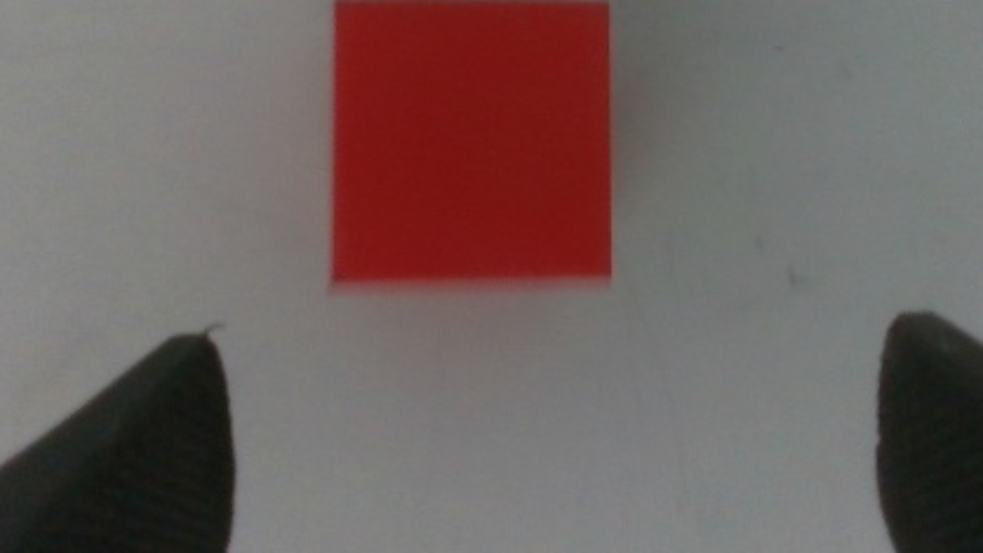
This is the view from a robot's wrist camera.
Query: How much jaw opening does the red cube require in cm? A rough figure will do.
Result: 5
